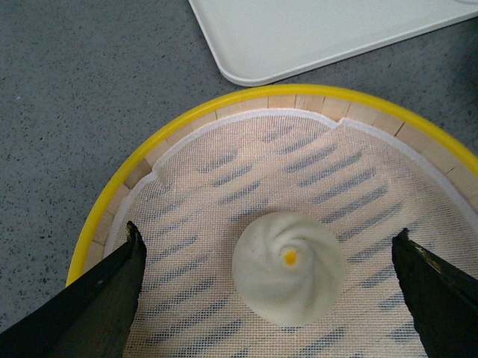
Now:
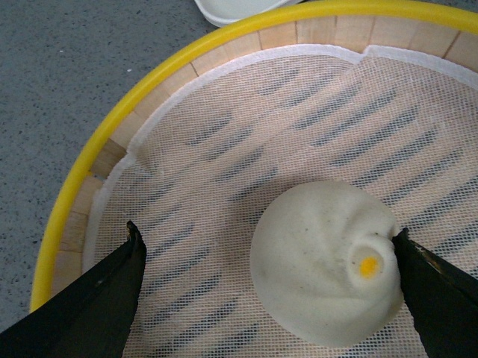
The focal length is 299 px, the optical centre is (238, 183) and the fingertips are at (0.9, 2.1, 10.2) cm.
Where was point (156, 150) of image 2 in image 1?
[172, 171]
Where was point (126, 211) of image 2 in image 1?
[141, 217]
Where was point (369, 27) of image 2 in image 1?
[346, 107]
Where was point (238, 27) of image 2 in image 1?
[255, 91]
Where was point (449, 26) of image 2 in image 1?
[398, 117]
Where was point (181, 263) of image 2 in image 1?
[183, 265]
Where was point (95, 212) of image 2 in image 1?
[119, 214]
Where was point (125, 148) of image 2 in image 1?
[151, 166]
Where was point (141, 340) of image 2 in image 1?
[142, 326]
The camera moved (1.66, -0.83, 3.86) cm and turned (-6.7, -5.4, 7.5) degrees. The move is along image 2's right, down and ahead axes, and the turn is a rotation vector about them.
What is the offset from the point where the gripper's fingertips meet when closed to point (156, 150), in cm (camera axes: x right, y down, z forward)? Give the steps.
Same point in image 1: (172, 171)
Lens distortion: small
With the camera's turn undone = (172, 171) rotated by (6.7, 5.4, -7.5) degrees = (197, 143)
Disparity in x = 197 − 156 = 41 px
Pixels from centre = 197 − 238 = -41 px
Depth = (focal length × move right − pixels from centre × move ahead) / disparity = (299 × 1.66 − (-41) × 3.86) / 41 = (496.34 − (-158.26)) / 41 = 654.6 / 41 = 16.0 cm
Right of the camera = (x − centre x) × depth / focal length = (156 − 238) × 16.0 / 299 = -4.4 cm
Down from the camera = (y − centre y) × depth / focal length = (150 − 183) × 16.0 / 299 = -1.8 cm
Offset = (right, down, depth) − fingertips = (-4.4, -1.8, 16.0) − (0.9, 2.1, 10.2) = (-5.3, -3.9, 5.8) cm
If I closed now, would that point be between the fingertips? no
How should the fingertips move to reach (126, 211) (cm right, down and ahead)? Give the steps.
Same point in image 1: (141, 217)
Lens distortion: small
With the camera's turn undone = (141, 217) rotated by (6.7, 5.4, -7.5) degrees = (175, 192)
Disparity in x = 175 − 126 = 49 px
Pixels from centre = 175 − 238 = -63 px
Depth = (focal length × move right − pixels from centre × move ahead) / disparity = (299 × 1.66 − (-63) × 3.86) / 49 = (496.34 − (-243.18)) / 49 = 739.52 / 49 = 15.1 cm
Right of the camera = (x − centre x) × depth / focal length = (126 − 238) × 15.1 / 299 = -5.7 cm
Down from the camera = (y − centre y) × depth / focal length = (211 − 183) × 15.1 / 299 = 1.4 cm
Offset = (right, down, depth) − fingertips = (-5.7, 1.4, 15.1) − (0.9, 2.1, 10.2) = (-6.6, -0.7, 4.9) cm
If I closed now, would that point be between the fingertips? no
